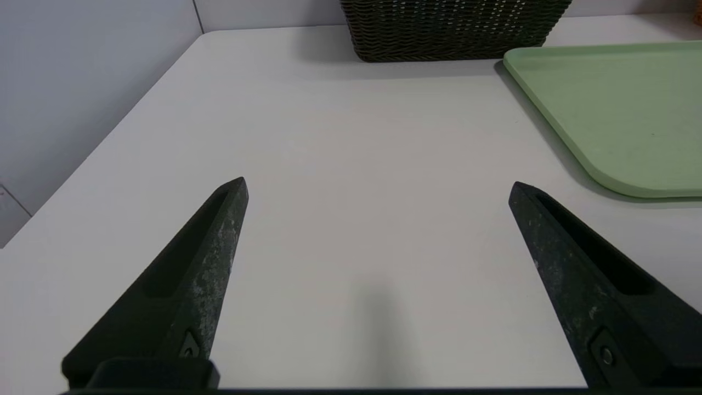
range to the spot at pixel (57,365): 17.8 centimetres
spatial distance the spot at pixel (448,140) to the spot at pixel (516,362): 19.5 centimetres
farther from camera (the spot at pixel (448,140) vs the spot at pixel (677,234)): the spot at pixel (448,140)
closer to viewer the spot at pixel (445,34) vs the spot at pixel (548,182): the spot at pixel (548,182)
